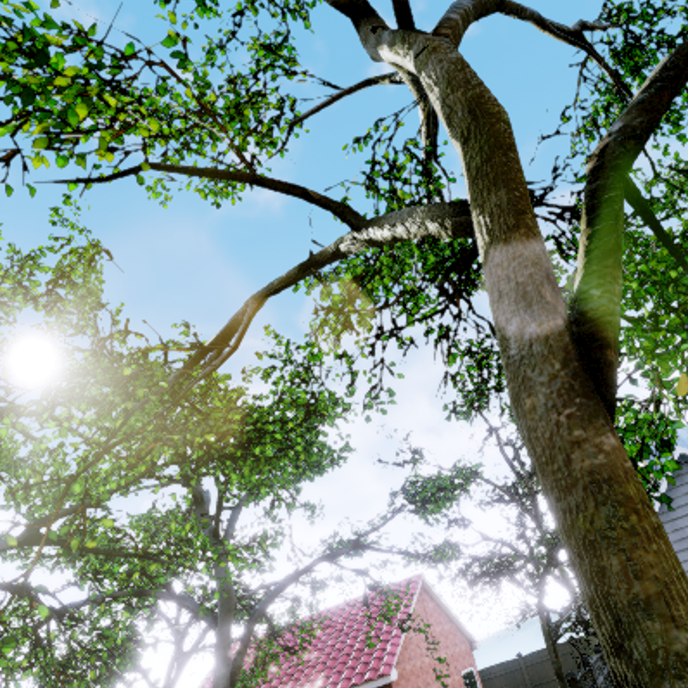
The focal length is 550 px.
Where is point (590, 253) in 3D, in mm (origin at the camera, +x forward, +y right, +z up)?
(3094, 1477, 548)

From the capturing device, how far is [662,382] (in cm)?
549

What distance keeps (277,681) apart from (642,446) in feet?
72.4

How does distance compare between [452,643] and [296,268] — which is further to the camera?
[452,643]

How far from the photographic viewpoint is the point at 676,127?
9124 mm

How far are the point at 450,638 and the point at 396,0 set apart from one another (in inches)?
1102

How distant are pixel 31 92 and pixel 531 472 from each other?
3079 centimetres

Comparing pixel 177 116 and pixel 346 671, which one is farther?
pixel 346 671

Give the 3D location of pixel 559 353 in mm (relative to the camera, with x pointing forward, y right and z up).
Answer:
(2694, 1103, -40)

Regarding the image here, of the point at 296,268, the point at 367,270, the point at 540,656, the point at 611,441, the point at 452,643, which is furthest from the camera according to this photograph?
the point at 540,656

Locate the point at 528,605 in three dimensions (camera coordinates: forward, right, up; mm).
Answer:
(16967, 5752, -7951)

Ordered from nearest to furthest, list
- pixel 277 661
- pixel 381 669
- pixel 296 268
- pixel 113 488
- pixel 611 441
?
1. pixel 611 441
2. pixel 296 268
3. pixel 113 488
4. pixel 277 661
5. pixel 381 669

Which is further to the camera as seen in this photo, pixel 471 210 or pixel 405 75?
pixel 405 75

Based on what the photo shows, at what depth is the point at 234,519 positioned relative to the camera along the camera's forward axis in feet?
59.0

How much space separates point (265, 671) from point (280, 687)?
5.41 metres

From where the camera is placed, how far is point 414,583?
2528cm

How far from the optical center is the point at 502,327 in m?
2.94

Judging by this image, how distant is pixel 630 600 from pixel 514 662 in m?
37.5

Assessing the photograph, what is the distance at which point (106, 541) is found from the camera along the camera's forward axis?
14.6m

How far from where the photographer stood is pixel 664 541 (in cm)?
229

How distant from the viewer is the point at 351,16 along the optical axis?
5.98 m

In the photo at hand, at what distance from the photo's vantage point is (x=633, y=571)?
2221 mm

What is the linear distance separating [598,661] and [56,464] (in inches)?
658
